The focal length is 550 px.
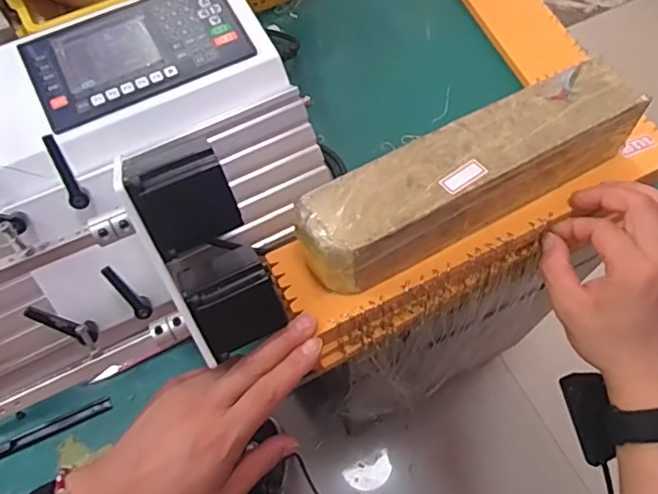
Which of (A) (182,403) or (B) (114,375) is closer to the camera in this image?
(A) (182,403)

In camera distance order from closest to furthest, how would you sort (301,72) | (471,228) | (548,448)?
(471,228) → (301,72) → (548,448)

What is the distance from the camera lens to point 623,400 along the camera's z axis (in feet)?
1.271

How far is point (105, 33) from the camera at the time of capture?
468 mm

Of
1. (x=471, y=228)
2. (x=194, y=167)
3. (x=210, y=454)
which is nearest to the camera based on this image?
(x=194, y=167)

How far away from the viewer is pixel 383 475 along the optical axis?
3.707 feet

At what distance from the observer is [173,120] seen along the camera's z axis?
0.451 m

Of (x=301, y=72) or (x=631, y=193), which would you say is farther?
(x=301, y=72)

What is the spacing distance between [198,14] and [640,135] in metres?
0.390

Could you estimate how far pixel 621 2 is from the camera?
5.377 feet

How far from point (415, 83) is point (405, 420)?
2.547 feet

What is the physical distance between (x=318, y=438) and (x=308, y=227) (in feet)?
2.869

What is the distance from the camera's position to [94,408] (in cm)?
47.6

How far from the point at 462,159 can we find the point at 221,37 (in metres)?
0.228

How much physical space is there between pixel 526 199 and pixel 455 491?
862mm

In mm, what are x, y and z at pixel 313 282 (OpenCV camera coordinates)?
(-11, 28, 423)

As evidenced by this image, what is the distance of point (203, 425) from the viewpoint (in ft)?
1.245

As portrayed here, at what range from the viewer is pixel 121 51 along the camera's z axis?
0.460m

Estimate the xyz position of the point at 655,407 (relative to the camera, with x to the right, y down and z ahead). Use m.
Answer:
(0.228, 0.112, 0.374)

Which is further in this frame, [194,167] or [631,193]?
[631,193]

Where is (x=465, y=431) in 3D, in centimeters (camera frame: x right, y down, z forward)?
(28.7, 38.5, 113.6)

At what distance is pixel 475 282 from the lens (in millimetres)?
446

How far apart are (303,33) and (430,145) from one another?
334mm
